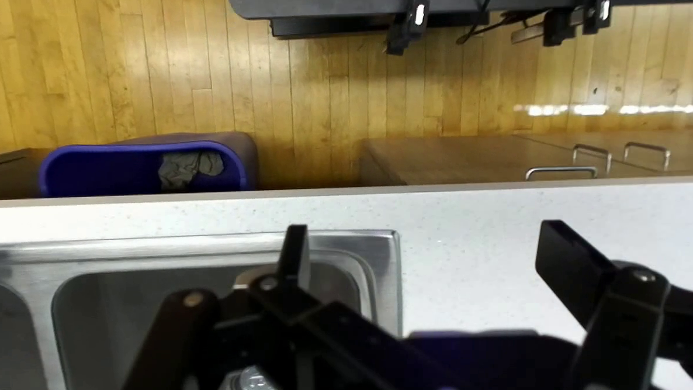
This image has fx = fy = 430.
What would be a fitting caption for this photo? A robot's view looking down over a kitchen counter with a metal sink and a wooden floor beyond it.
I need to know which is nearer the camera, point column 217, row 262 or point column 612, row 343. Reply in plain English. The nearer one is point column 612, row 343.
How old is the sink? The photo can't show how old the sink is.
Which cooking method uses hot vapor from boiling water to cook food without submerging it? Steaming
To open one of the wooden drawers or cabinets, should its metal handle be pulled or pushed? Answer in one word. Pulled
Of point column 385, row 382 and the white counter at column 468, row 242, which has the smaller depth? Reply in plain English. Point column 385, row 382, by the look of it.
